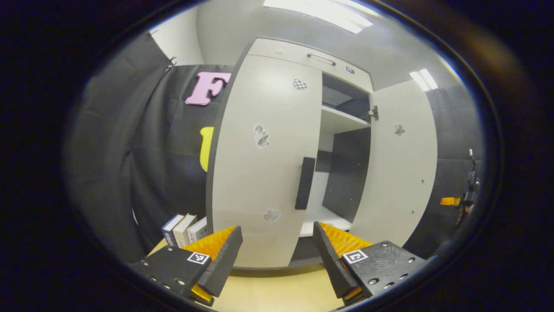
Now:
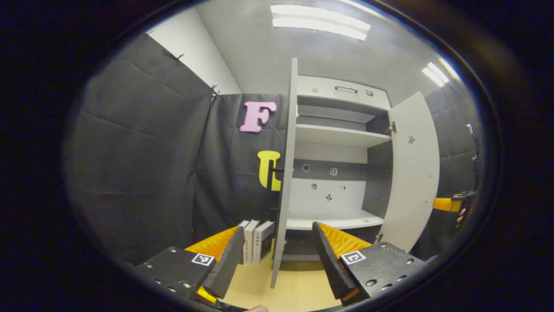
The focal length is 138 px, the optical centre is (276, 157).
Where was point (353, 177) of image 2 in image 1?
[316, 168]
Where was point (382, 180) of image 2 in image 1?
[351, 174]
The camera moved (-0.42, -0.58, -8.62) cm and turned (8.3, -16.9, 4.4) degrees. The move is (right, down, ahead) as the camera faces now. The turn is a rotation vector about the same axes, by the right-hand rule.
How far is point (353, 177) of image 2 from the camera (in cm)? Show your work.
Same point in image 1: (316, 168)
Lens distortion: too large to triangulate
Estimated depth ~ 66.8 cm
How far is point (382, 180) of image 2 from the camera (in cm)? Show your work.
Same point in image 1: (351, 174)
Lens distortion: too large to triangulate
Estimated depth ~ 47.5 cm
